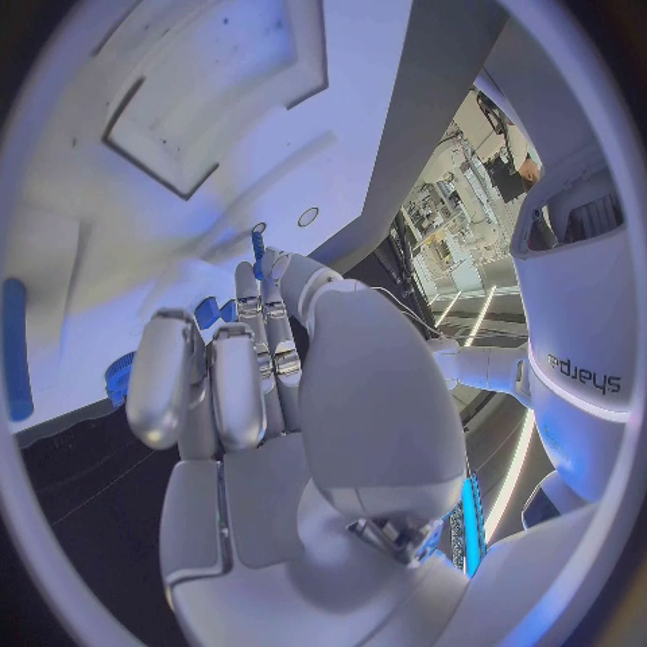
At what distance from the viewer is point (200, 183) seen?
52 millimetres

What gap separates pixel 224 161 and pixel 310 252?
0.192 metres

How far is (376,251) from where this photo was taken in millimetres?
687

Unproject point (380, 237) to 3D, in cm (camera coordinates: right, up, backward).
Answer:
(19.6, 21.1, -52.4)

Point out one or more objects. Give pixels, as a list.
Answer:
- small blue peg [258, 248]
- board [162, 202]

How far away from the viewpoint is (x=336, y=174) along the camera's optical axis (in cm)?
13.1

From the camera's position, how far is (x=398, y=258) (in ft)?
2.272

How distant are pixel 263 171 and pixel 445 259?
3629mm

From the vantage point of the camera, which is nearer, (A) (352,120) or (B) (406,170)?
(A) (352,120)

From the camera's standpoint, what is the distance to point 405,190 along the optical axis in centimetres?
27.4

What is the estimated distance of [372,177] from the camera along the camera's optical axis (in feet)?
0.562

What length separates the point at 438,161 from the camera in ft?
5.492

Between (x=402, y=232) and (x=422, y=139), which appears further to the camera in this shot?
(x=402, y=232)

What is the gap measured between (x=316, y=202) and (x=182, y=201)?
11.1cm

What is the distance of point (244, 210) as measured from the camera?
0.335 feet

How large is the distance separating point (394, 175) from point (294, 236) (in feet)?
0.512

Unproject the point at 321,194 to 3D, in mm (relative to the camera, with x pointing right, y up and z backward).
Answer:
(3, 89, -144)

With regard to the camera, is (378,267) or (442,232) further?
(442,232)
